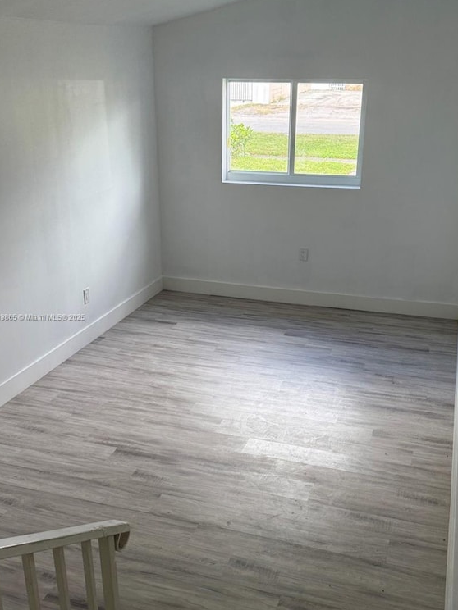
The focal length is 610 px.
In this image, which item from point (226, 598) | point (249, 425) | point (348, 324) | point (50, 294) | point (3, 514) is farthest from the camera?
point (348, 324)

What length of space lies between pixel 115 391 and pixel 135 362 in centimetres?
43

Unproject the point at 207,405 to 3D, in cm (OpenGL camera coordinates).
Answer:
(-13, -61, -368)

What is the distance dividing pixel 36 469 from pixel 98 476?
0.33 m

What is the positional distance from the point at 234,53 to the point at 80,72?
4.44 ft

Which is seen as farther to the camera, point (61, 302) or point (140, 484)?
point (61, 302)

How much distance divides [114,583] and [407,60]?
13.6ft

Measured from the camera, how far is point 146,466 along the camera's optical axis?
3.10 meters

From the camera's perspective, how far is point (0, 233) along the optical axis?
3.53 meters

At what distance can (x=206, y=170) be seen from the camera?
5.28 meters

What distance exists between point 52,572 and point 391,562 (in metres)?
1.38

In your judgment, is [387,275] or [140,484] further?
[387,275]

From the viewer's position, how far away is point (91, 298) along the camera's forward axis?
458 cm

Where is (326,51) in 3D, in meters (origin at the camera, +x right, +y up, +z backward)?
(0.74, 1.93, -4.65)

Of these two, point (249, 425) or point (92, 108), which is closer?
point (249, 425)

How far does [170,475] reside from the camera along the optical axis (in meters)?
3.02

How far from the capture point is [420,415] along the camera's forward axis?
11.6 ft

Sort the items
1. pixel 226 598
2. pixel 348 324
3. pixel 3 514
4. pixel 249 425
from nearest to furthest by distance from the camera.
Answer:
pixel 226 598
pixel 3 514
pixel 249 425
pixel 348 324

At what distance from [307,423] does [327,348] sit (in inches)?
43.6

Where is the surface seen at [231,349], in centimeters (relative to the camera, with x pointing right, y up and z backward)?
(2, -33, -448)

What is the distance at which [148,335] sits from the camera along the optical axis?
473 cm

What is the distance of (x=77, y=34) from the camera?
13.2 ft

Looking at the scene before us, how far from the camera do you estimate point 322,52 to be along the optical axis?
4.67 metres
